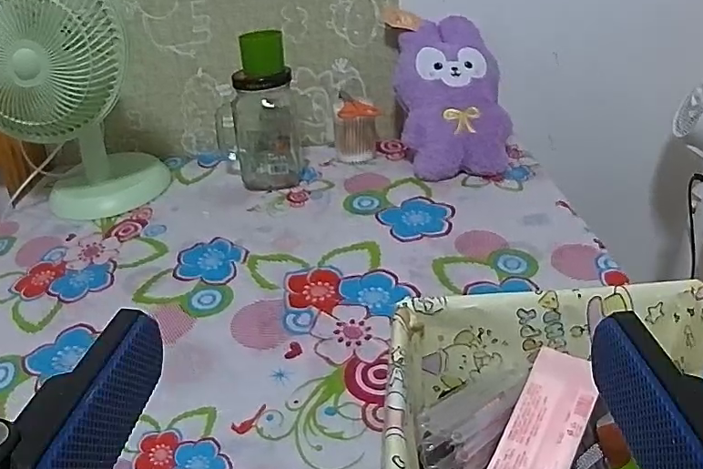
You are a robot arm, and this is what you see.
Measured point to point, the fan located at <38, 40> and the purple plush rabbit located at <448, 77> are 0.483 m apart.
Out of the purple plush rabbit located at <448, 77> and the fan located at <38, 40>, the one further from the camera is the purple plush rabbit.
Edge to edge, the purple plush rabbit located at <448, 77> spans 0.121 m.
